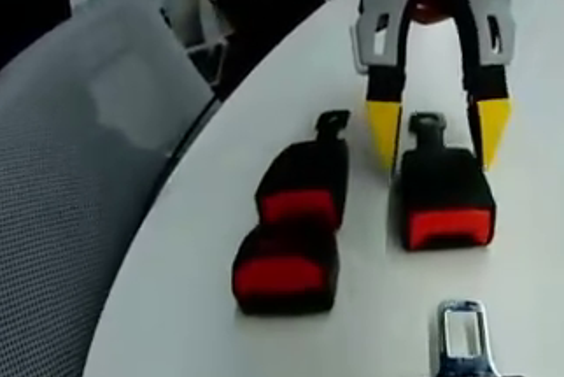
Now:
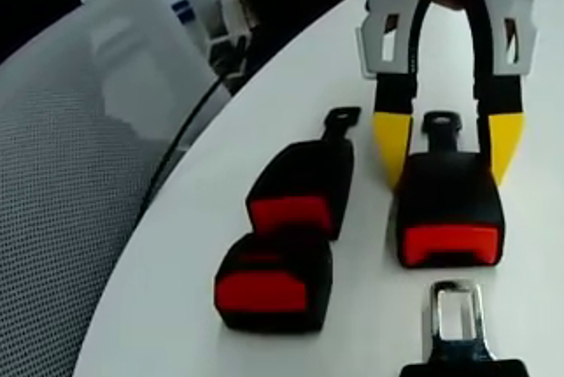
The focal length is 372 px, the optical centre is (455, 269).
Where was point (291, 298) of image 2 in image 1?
[308, 279]
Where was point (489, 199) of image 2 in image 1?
[479, 184]
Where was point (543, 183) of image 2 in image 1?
[526, 173]
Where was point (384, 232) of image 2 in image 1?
[384, 220]
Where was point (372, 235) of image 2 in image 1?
[372, 225]
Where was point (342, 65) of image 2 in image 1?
[325, 71]
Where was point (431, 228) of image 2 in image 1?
[430, 212]
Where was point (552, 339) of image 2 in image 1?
[543, 309]
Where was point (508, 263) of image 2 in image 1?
[499, 245]
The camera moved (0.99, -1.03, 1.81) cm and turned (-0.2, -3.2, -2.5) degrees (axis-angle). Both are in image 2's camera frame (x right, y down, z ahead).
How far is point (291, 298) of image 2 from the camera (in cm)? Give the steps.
Same point in image 1: (308, 279)
Lens distortion: too large to triangulate
Estimated depth ≈ 14.3 cm
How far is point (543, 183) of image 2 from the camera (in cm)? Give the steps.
Same point in image 1: (526, 173)
Lens distortion: small
With the camera's turn undone = (526, 173) rotated by (0.2, 3.2, 2.5) degrees = (552, 174)
Shift in x = 552 - 543 = 9 px, too small to triangulate
Estimated depth ≈ 23.5 cm
